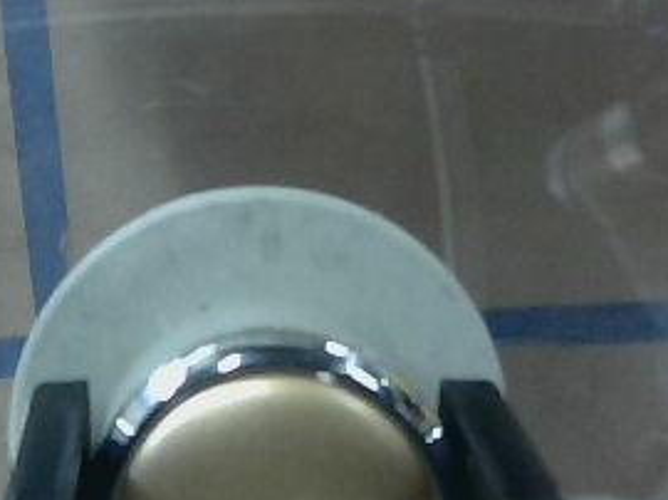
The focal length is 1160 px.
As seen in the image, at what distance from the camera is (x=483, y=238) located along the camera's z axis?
242mm

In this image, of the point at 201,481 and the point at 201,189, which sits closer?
the point at 201,481

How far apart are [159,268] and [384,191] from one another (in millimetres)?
93

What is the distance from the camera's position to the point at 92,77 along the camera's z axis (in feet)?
0.741

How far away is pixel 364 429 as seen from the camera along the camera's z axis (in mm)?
133

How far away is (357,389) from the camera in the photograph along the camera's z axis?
0.133 m

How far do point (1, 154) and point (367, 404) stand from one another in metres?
0.124

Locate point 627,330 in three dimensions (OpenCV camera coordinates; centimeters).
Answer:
(6.0, 1.6, 25.0)

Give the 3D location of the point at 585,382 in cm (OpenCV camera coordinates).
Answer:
(5.2, 2.7, 25.2)

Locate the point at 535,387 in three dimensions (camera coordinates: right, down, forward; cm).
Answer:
(4.1, 2.8, 25.1)

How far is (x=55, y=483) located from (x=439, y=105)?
0.432 ft

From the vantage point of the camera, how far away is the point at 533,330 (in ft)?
0.813

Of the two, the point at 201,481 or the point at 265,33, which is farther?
the point at 265,33

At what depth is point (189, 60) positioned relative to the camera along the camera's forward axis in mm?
227

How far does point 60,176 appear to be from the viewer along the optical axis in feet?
0.757

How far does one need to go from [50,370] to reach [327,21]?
102 mm

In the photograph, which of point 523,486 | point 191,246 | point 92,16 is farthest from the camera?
point 92,16

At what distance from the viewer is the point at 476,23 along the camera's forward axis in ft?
0.754

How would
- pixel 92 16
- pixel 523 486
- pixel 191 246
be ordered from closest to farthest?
pixel 523 486, pixel 191 246, pixel 92 16

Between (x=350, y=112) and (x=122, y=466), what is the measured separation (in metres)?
0.116

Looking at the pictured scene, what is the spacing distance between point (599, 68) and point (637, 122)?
0.044ft

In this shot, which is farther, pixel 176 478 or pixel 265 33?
pixel 265 33

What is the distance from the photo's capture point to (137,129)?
0.230 meters
